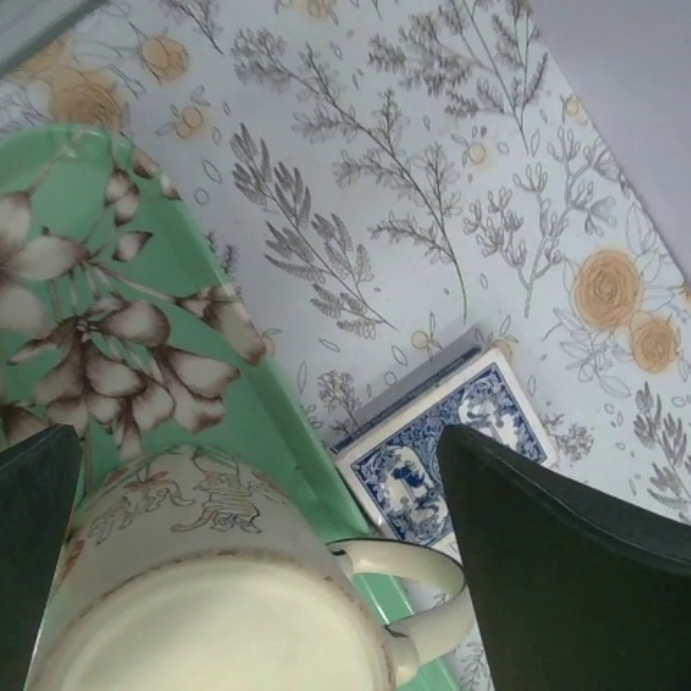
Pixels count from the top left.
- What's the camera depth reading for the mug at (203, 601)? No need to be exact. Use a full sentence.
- The depth of the mug at (203, 601) is 16 cm.
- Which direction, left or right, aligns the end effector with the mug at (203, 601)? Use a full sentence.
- Relative to the gripper, the mug at (203, 601) is on the left.
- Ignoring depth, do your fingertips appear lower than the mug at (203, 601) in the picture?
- No.
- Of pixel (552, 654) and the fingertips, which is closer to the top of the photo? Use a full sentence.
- The fingertips are nearer the top of the photo than pixel (552, 654).
